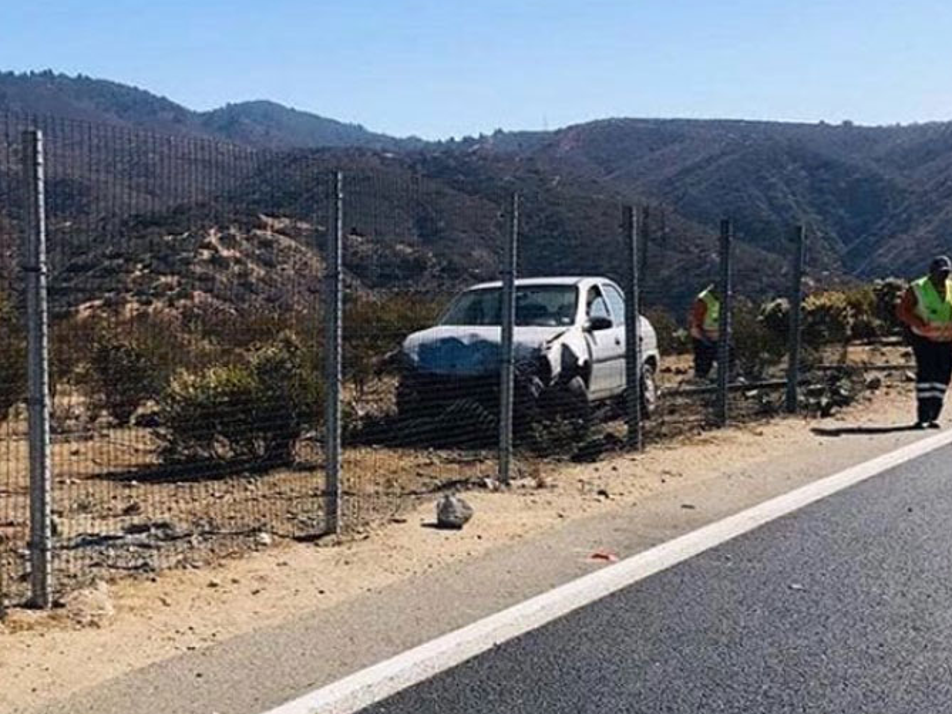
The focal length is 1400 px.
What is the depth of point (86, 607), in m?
7.13
